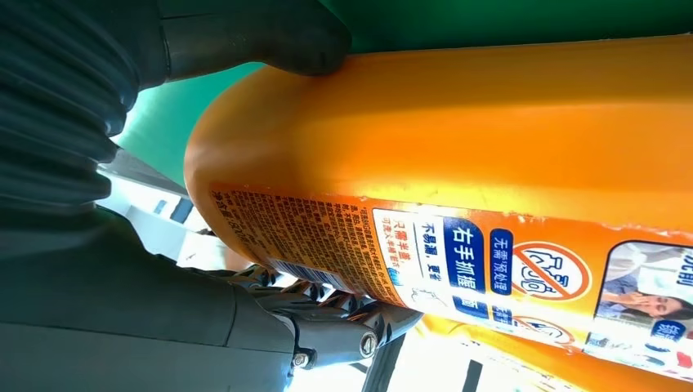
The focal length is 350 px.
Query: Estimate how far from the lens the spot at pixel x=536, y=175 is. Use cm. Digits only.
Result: 7.2
